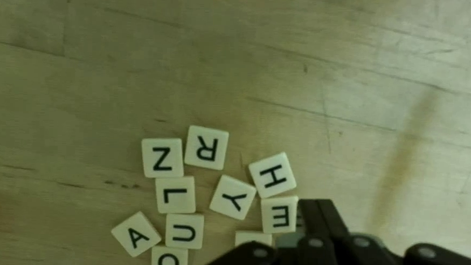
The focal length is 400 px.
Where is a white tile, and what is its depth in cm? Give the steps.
Pixel: (208, 140)
Edges: (186, 144), (226, 151)
Size in pixels = sqrt((226 - 186)^2 + (151 - 144)^2) = 41 px
Real size: about 1.9 cm
Distance from the camera = focal length * real size / size in pixels = 400 * 1.9 / 41 = 18.5 cm
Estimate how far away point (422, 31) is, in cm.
17.3
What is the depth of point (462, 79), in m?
0.180
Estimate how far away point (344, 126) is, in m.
0.187
